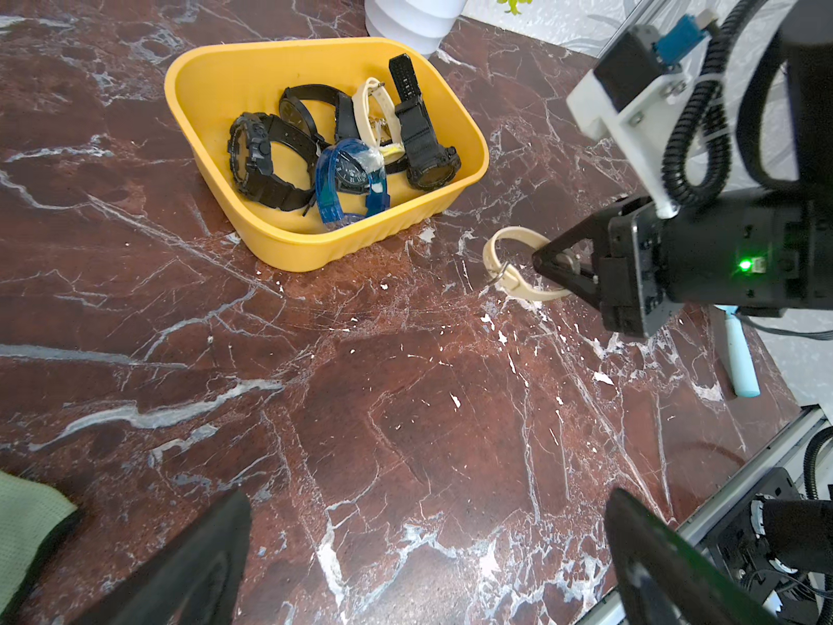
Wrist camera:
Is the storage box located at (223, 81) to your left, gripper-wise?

Yes

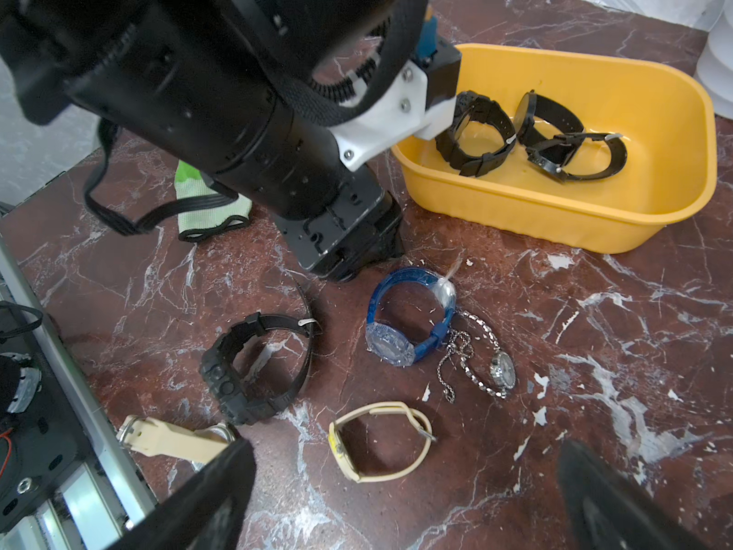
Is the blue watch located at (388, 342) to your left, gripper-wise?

Yes

